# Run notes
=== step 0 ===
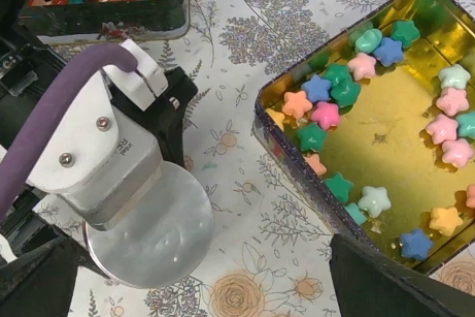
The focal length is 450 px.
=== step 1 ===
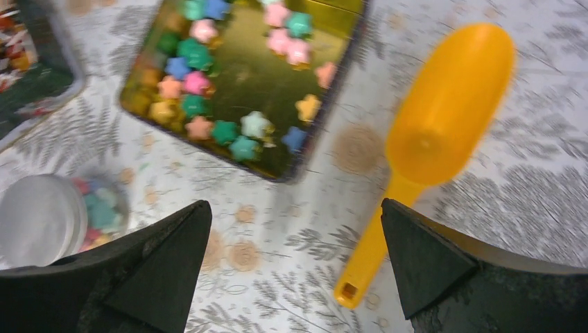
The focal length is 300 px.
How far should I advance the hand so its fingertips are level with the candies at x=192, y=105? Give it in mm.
149 mm
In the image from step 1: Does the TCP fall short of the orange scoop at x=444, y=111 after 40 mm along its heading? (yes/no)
yes
